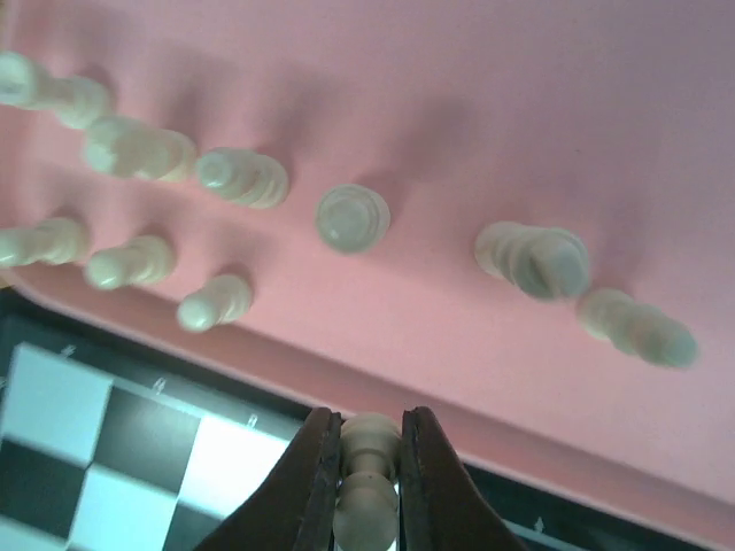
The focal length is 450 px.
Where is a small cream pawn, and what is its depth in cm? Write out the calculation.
Position in the image: (54, 241)
Edge pixels: (43, 222), (45, 262)
Size in the image = √((45 - 43)² + (262 - 222)²) = 40 px
True size ≈ 1.3 cm
Depth = focal length × true size / size in the image = 450 × 1.3 / 40 = 14.6 cm
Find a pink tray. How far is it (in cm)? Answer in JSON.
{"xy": [580, 115], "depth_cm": 13.6}
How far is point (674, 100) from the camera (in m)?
0.133
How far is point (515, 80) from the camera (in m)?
0.136
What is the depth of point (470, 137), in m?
0.139
